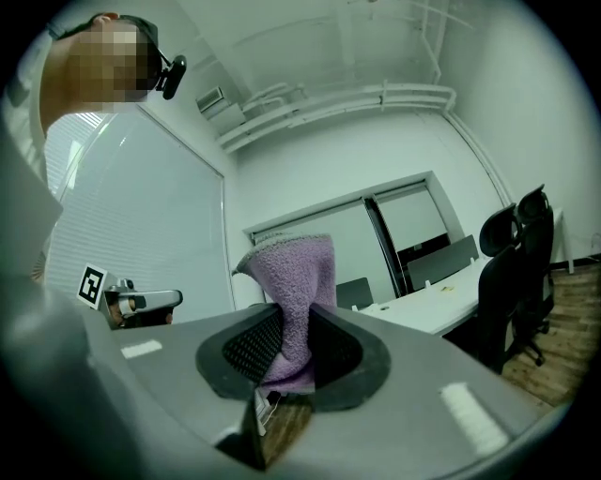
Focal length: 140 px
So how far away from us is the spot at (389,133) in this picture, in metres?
about 1.406 m
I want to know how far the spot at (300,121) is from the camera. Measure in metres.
about 1.459 m
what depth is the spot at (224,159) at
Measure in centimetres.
about 162.2 cm
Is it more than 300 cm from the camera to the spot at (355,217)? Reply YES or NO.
NO
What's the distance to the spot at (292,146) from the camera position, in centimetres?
about 174.1 cm
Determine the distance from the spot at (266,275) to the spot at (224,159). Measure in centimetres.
about 206.4 cm
